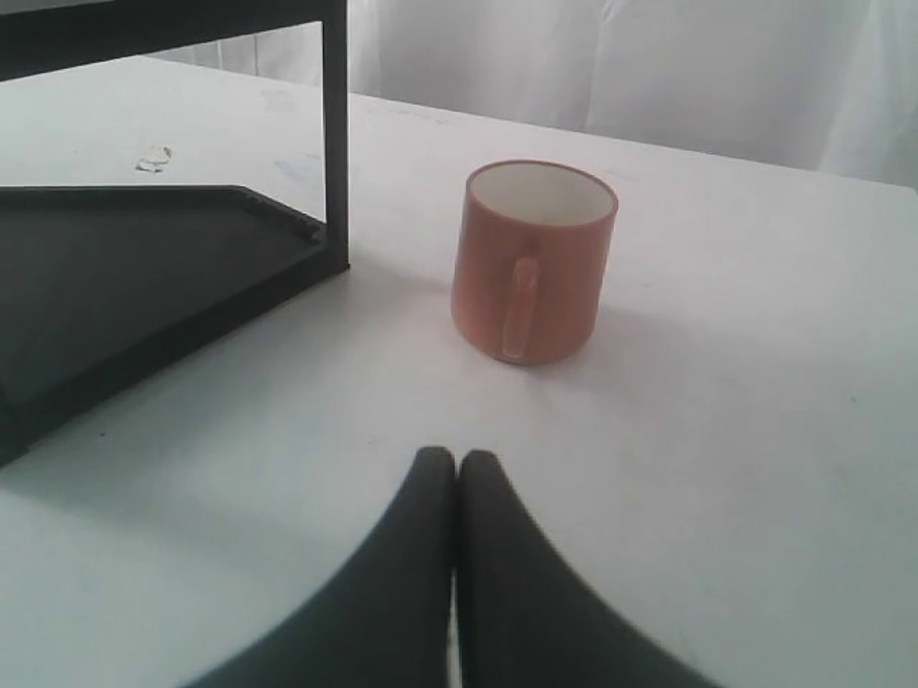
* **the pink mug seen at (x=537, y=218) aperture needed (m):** 0.08
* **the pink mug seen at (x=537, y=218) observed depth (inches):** 14
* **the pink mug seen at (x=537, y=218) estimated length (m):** 0.12
